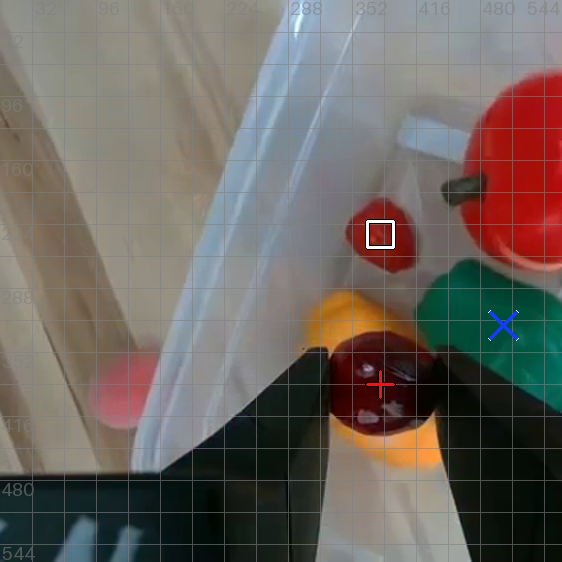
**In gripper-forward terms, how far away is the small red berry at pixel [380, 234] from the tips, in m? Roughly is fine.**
0.08

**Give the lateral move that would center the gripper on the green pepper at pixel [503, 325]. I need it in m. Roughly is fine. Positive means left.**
-0.04

